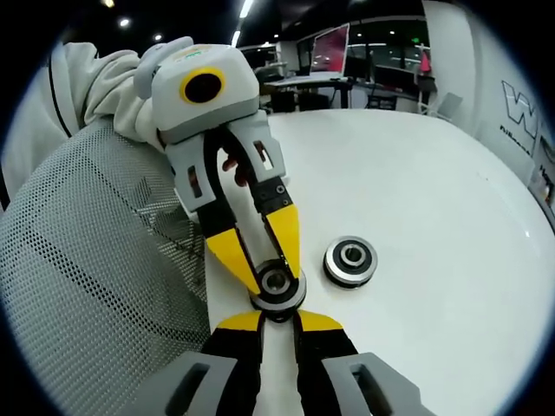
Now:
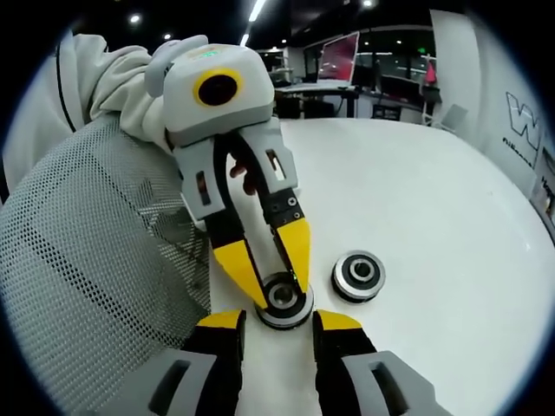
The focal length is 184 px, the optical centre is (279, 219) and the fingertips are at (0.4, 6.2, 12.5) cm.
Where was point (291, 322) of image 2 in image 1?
[284, 307]
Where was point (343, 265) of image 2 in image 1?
[334, 251]
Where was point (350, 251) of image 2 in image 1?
[341, 237]
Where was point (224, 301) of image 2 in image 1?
[220, 290]
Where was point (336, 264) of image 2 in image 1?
[328, 250]
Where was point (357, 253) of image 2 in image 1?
[348, 238]
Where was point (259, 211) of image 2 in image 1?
[251, 201]
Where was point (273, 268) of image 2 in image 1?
[266, 255]
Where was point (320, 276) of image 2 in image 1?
[312, 261]
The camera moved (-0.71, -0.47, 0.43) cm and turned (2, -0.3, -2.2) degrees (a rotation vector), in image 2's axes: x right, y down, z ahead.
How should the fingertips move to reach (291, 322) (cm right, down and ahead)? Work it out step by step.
Match in image 1: (284, 307)
Lens distortion: too large to triangulate
Depth: about 10.6 cm
Right of the camera: about 0.8 cm
Down from the camera: about 6.7 cm
Offset = (right, down, depth) - fingertips = (0.8, 6.7, 10.6) - (0.4, 6.2, 12.5) = (0.4, 0.5, -1.9) cm
Between the fingers? yes
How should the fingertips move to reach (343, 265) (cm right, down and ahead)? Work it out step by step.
Match in image 1: (334, 251)
Lens distortion: small
Corrected for the turn = (334, 251) rotated by (-2, 0.3, 2.2) degrees = (334, 260)
Parallax in x = 334 - 343 = -9 px, too small to triangulate
Depth: about 13.2 cm
Right of the camera: about 4.9 cm
Down from the camera: about 3.5 cm
Offset = (right, down, depth) - fingertips = (4.9, 3.5, 13.2) - (0.4, 6.2, 12.5) = (4.5, -2.7, 0.7) cm
Between the fingers? no
